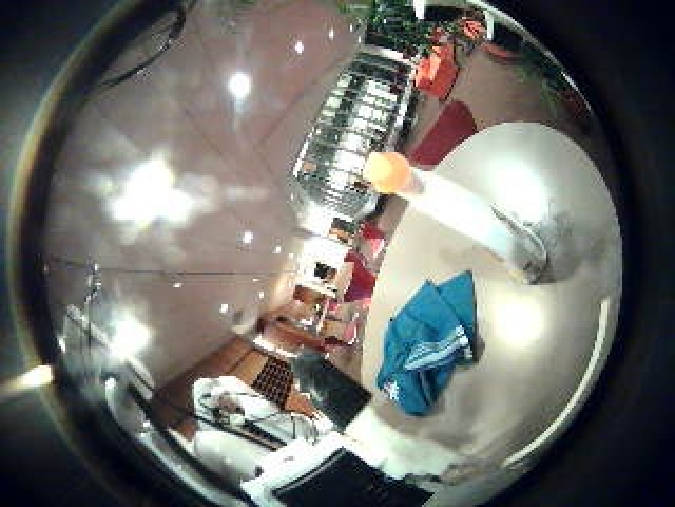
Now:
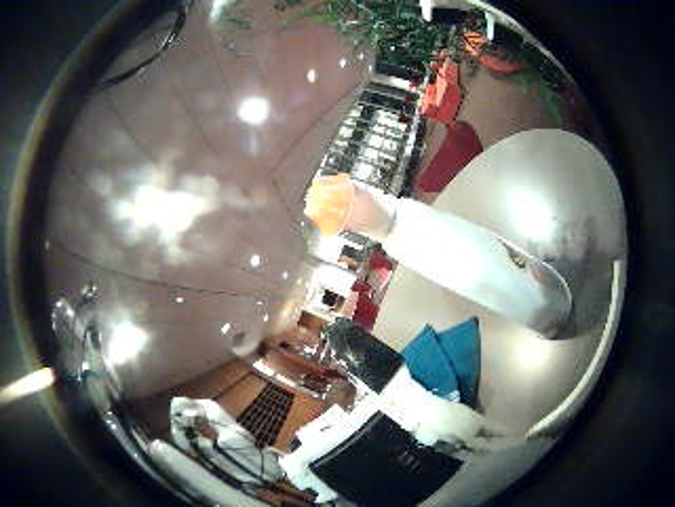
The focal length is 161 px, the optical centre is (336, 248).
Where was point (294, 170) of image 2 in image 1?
[281, 143]
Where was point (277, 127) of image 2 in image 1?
[263, 102]
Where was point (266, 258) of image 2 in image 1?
[258, 236]
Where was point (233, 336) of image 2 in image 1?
[231, 316]
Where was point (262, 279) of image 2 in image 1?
[256, 257]
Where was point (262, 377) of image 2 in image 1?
[263, 351]
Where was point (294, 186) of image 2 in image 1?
[282, 161]
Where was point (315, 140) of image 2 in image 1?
[302, 113]
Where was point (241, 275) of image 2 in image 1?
[235, 255]
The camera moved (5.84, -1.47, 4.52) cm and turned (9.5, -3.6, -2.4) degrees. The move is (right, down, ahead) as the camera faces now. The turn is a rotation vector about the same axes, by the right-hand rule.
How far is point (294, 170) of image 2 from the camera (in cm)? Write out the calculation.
Match in image 1: (281, 143)
Lens distortion: too large to triangulate
Estimated depth: about 381.2 cm
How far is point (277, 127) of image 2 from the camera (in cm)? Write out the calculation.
Match in image 1: (263, 102)
Lens distortion: too large to triangulate
Estimated depth: about 267.9 cm
